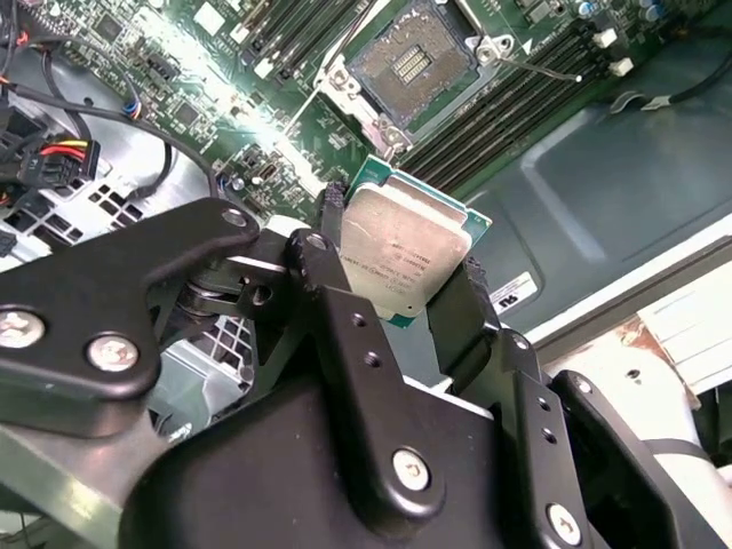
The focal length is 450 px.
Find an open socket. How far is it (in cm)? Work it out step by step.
Position in the image: (412, 63)
Edges: (369, 25), (448, 112)
Size in pixels = sqrt((448 - 369)^2 + (112 - 25)^2) = 118 px
Real size ≈ 6.8 cm
Distance from the camera = focal length * real size / size in pixels = 450 * 6.8 / 118 = 25.9 cm
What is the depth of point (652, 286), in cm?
17.0
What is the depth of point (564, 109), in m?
0.277
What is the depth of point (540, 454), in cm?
8.0
